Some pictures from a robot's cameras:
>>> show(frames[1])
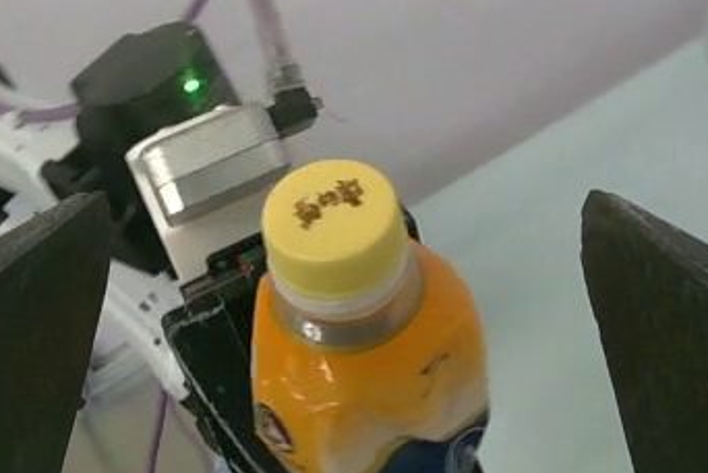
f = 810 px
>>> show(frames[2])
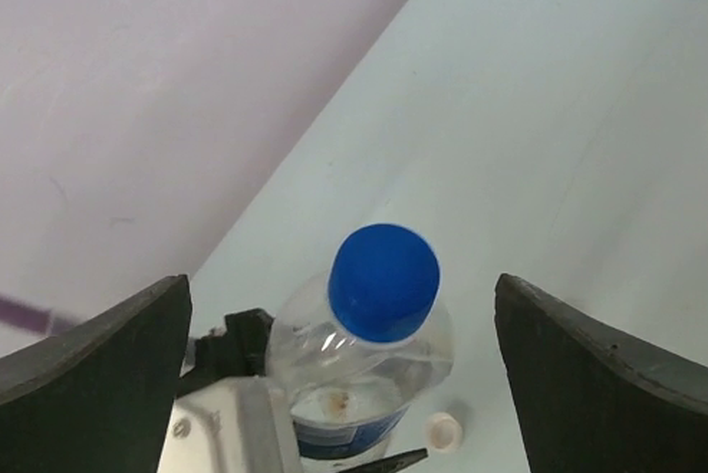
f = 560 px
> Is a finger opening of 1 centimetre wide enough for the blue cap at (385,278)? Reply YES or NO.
NO
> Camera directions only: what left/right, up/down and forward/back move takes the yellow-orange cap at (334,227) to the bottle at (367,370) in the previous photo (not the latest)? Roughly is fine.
1 centimetre to the right, then 3 centimetres down, then 1 centimetre forward
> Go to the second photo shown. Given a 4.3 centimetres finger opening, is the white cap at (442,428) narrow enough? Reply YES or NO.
YES
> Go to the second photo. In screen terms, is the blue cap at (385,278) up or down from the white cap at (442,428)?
Up
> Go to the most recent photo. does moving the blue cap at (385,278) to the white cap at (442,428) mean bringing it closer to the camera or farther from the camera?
Farther
